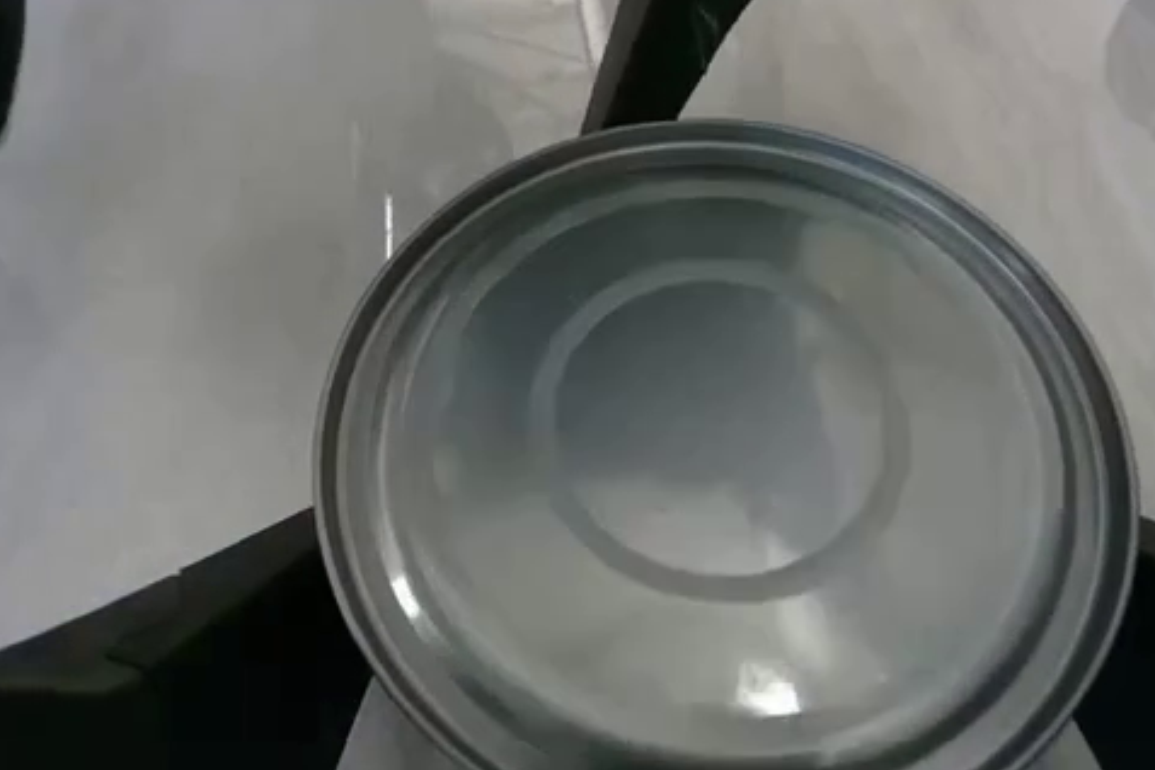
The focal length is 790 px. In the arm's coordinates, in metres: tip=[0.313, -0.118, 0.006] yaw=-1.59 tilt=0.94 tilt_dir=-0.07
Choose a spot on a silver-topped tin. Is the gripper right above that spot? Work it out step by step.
Silver-topped tin: at (727, 485)
Where the gripper would land: (706, 509)
Gap right in the image ~ -0.003 m
Gap up in the image ~ -0.010 m (measured in the arm's xy plane; from this camera angle, the point appears above the landing spot)
Image right, in the arm's axes = (cos(yaw), sin(yaw)) = (cos(-1.59), sin(-1.59)) = (-0.019, -1.000)
Image up, in the arm's axes = (-sin(yaw), cos(yaw)) = (1.000, -0.019)
Move = gap right * image right + gap up * image up = -0.003 * (-0.019, -1.000) + (-0.010) * (1.000, -0.019) = (-0.010, 0.003) m
New position = tip + move = (0.313, -0.118) + (-0.010, 0.003) = (0.303, -0.115) m
Distance to move = sqrt((-0.010)**2 + 0.003**2) = 0.010 m
Lined up (within 0.02 m)? 0.010 < 0.02, so yes
